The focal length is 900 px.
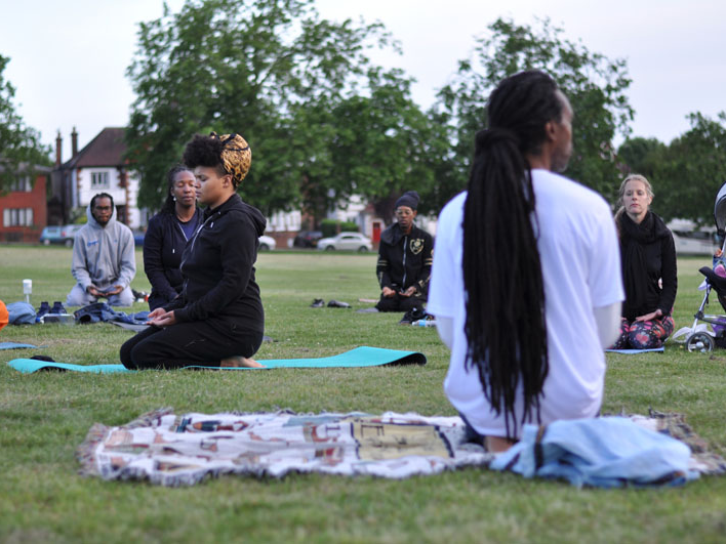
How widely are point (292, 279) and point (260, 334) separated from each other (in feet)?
59.8

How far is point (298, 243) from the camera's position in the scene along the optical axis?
219 ft

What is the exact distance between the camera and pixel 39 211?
77.2m

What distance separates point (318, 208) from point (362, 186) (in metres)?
6.55

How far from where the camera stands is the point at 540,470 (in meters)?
3.52

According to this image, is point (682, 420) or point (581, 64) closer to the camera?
point (682, 420)

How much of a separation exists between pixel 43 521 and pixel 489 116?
234cm

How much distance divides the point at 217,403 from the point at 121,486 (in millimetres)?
1848

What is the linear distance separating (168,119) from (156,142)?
4.86ft

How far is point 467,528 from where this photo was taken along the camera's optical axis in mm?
2888

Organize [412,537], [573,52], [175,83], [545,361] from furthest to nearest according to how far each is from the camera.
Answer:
[573,52]
[175,83]
[545,361]
[412,537]

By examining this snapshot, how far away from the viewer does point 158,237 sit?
31.3 feet

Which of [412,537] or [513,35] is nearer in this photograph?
[412,537]

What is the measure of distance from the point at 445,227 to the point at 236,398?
7.29ft

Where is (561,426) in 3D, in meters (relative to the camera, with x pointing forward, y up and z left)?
(3.52, -0.61, -0.78)

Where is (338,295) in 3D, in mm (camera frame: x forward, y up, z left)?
(18061, -473, 484)

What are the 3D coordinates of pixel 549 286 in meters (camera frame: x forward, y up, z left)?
(3.67, -0.06, -0.76)

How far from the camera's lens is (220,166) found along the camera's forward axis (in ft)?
21.8

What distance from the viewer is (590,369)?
373 centimetres

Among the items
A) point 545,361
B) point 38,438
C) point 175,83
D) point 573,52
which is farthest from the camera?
point 573,52

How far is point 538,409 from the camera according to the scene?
12.3 ft

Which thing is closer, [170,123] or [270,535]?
[270,535]

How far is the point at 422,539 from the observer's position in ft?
9.17
